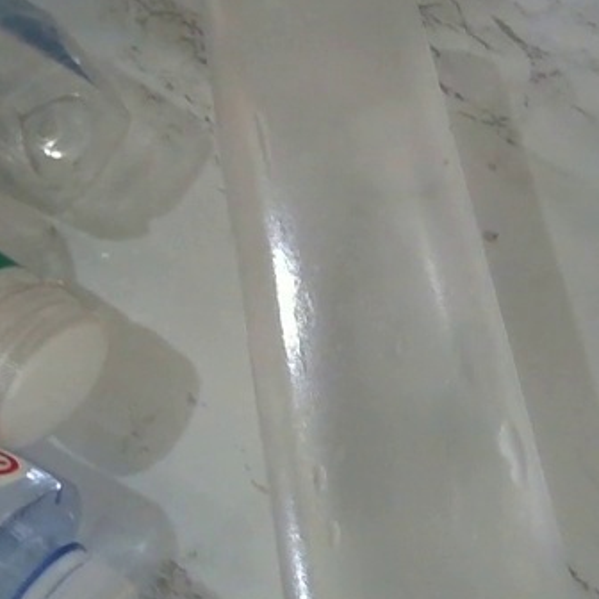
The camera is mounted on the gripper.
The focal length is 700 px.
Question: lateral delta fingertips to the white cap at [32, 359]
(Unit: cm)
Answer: 6.6 left

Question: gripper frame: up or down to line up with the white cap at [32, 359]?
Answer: down

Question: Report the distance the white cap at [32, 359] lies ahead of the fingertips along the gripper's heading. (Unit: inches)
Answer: 2.8

